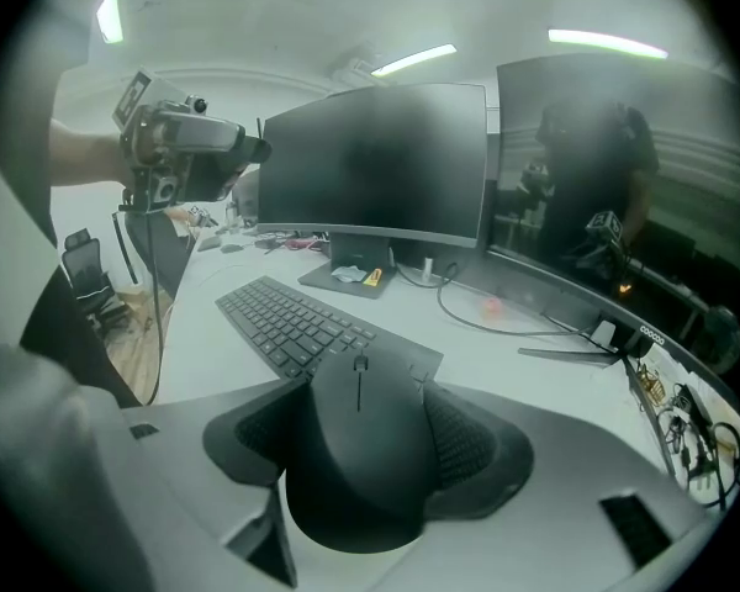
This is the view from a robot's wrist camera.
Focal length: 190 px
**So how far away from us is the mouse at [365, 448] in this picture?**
3.0 in

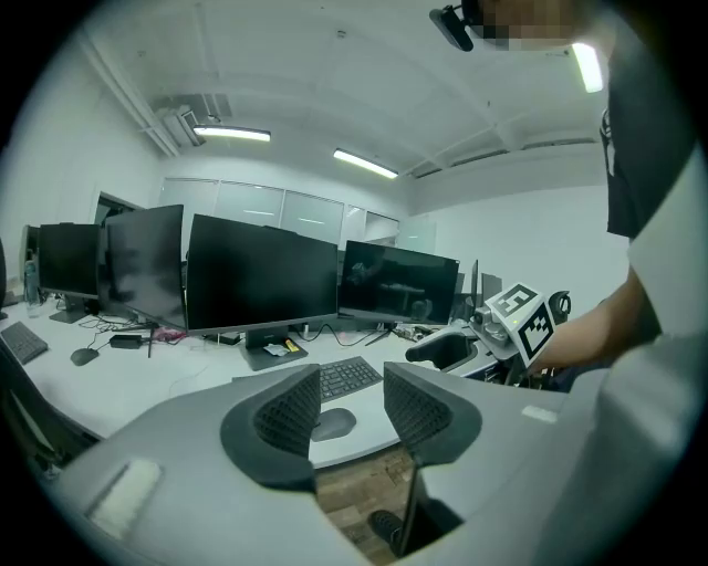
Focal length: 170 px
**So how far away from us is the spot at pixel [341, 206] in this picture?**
127.3 in

